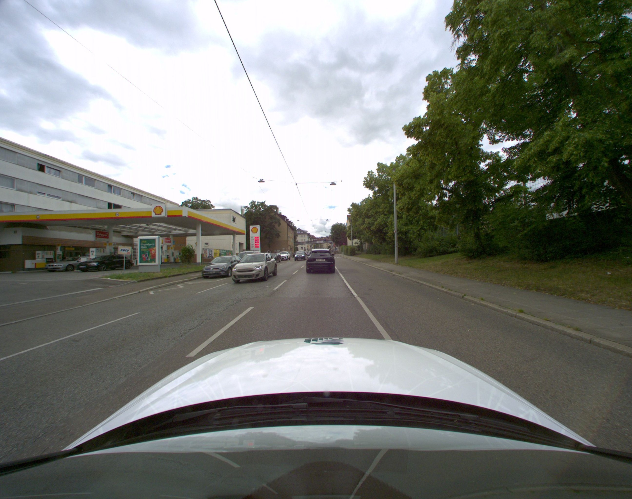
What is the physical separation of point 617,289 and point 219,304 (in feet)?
34.3

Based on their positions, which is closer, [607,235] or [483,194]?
[607,235]

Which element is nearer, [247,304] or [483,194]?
[247,304]

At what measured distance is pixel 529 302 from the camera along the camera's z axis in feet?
19.2

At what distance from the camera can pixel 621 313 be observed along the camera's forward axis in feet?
15.2

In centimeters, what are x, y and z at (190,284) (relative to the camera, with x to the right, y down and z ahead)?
(-691, 193, 1257)

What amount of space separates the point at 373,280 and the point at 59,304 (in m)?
12.3

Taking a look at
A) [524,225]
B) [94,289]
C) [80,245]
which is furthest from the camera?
[80,245]

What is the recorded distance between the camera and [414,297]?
24.7 feet

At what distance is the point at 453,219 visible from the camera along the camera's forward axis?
16615 mm

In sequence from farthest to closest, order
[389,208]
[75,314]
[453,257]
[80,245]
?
1. [80,245]
2. [389,208]
3. [453,257]
4. [75,314]

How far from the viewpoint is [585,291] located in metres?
6.14

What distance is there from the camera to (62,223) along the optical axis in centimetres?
2390

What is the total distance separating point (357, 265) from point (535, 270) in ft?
48.2

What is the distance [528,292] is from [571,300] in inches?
48.4

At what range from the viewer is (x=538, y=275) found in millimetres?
8473

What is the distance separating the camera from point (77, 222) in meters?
23.9

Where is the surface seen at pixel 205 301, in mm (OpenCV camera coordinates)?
(-3805, 1723, 7801)

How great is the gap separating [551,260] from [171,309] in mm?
14241

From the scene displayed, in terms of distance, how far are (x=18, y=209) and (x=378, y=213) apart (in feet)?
123

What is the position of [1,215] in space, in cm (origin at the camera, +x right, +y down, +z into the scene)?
(-2933, -294, 2175)

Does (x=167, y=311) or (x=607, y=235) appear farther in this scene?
(x=607, y=235)

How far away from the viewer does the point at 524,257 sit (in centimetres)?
1107
